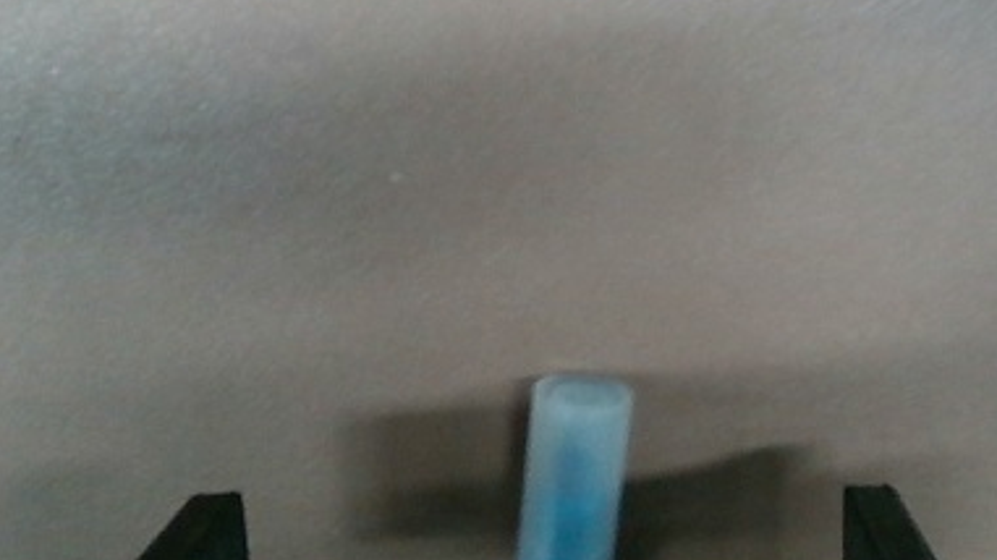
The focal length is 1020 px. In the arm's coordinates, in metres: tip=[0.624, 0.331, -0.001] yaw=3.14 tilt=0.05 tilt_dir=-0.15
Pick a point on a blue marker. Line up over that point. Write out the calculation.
Blue marker: at (582, 414)
Spot straight below the gripper: (546, 506)
Gap right in the image: about 0.006 m
Gap up in the image: about 0.016 m
Image right, in the arm's axes = (cos(yaw), sin(yaw)) = (cos(3.14), sin(3.14)) = (-1.000, 0.002)
Image up, in the arm's axes = (-sin(yaw), cos(yaw)) = (-0.002, -1.000)
Move = gap right * image right + gap up * image up = 0.006 * (-1.000, 0.002) + 0.016 * (-0.002, -1.000) = (-0.006, -0.016) m
New position = tip + move = (0.624, 0.331) + (-0.006, -0.016) = (0.618, 0.315) m
Length of the move = sqrt((-0.006)^2 + (-0.016)^2) = 0.017 m
Lined up already (within 0.02 m)? 0.017 < 0.02, so yes
